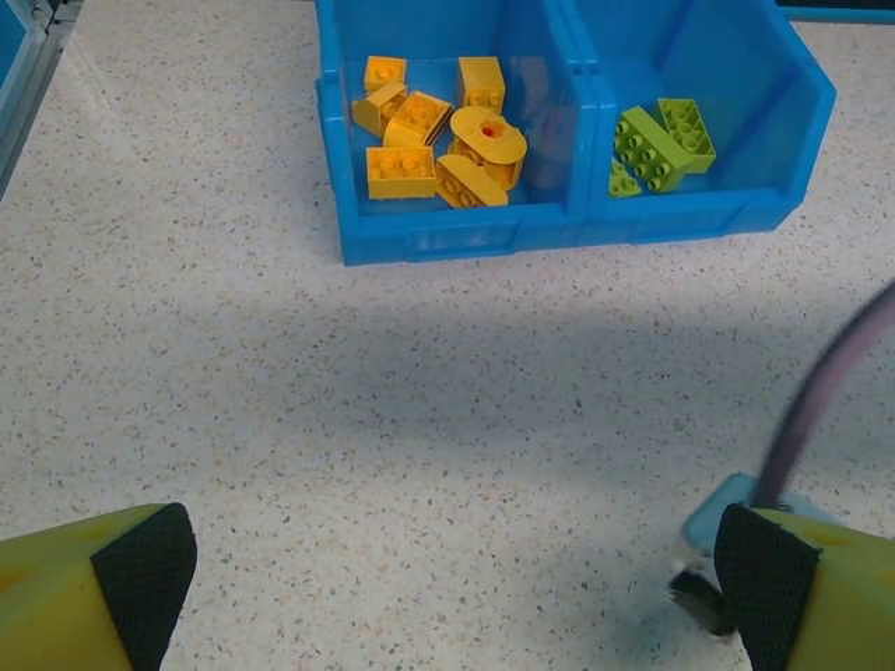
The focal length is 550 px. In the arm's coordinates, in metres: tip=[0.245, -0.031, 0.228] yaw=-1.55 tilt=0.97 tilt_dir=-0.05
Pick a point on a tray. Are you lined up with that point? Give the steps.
Tray: pixel (463, 231)
Spot straight below the gripper: (416, 594)
Error right in the picture ≈ 0.021 m
Error up in the picture ≈ 0.202 m
Picture right, in the arm's axes = (cos(yaw), sin(yaw)) = (cos(-1.55), sin(-1.55)) = (0.021, -1.000)
Picture up, in the arm's axes = (-sin(yaw), cos(yaw)) = (1.000, 0.021)
Move = error right × picture right + error up × picture up = 0.021 × (0.021, -1.000) + 0.202 × (1.000, 0.021) = (0.202, -0.017) m
Goal = tip + move = (0.245, -0.031) + (0.202, -0.017) = (0.447, -0.048) m
Length of the move = √(0.202² + (-0.017)²) = 0.203 m
Lined up (within 0.02 m)? 0.203 ≥ 0.02, so no
